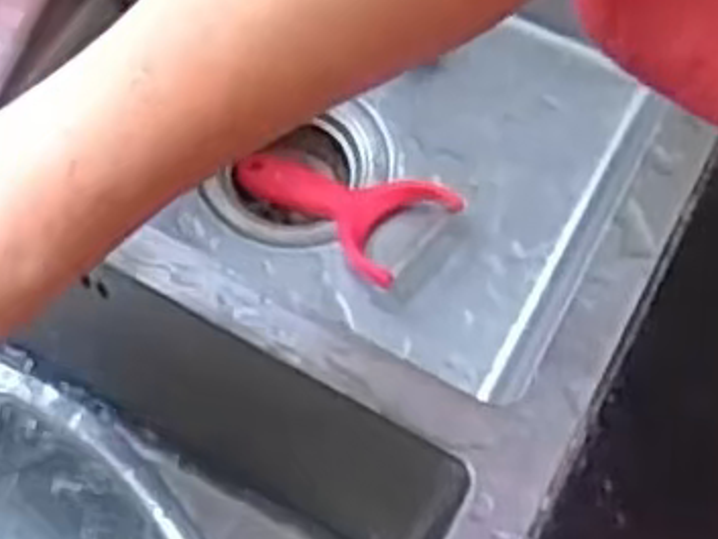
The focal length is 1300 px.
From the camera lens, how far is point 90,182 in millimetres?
377

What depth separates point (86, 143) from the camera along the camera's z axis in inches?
14.73

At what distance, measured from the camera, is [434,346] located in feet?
2.372

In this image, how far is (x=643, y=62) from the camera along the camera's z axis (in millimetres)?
371

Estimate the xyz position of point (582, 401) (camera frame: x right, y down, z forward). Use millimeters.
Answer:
(79, 48, 518)

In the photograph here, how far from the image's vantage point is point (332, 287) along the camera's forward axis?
2.368 ft

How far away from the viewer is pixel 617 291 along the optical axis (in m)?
0.540

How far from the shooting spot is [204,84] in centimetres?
36.6

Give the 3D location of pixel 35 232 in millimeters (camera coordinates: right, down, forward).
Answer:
(-97, -11, 382)

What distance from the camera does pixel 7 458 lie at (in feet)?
1.925

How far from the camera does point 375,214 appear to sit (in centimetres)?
73.7

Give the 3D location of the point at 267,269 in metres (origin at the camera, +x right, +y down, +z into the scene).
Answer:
(-0.051, 0.000, 0.720)
